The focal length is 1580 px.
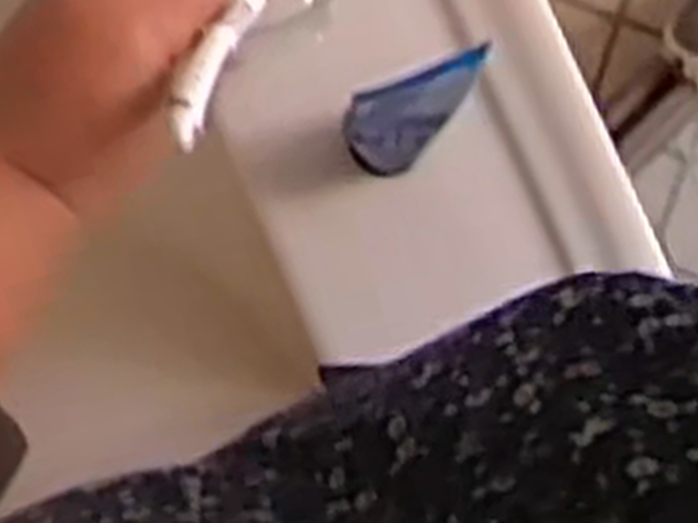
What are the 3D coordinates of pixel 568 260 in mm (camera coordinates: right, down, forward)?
(97, 0, 697)

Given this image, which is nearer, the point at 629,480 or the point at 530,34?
the point at 629,480

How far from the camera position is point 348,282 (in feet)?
2.278

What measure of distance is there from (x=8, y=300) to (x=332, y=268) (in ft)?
0.665

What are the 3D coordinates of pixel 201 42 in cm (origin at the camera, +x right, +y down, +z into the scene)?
(-5.4, -7.9, 57.4)

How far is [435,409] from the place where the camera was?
0.387 meters

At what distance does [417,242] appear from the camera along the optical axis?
0.698 meters

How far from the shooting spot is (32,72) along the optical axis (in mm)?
561

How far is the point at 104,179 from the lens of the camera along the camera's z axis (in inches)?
21.77

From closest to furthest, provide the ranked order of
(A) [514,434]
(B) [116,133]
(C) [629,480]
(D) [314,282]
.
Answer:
(C) [629,480]
(A) [514,434]
(B) [116,133]
(D) [314,282]

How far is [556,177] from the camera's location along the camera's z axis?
696mm

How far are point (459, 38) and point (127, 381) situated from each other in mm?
209

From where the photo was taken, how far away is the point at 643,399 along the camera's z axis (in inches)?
13.71

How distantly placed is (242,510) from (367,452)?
0.034 m

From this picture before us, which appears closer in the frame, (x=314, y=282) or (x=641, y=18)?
(x=314, y=282)

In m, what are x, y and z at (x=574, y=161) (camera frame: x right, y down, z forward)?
(0.100, -0.044, 0.696)

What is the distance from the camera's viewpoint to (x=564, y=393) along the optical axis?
0.361 metres

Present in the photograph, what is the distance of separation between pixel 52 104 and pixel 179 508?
21.8 cm

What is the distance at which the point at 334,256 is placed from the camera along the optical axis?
694 mm

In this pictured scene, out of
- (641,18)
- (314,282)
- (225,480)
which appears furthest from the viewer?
(641,18)

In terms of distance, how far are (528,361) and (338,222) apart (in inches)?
12.65
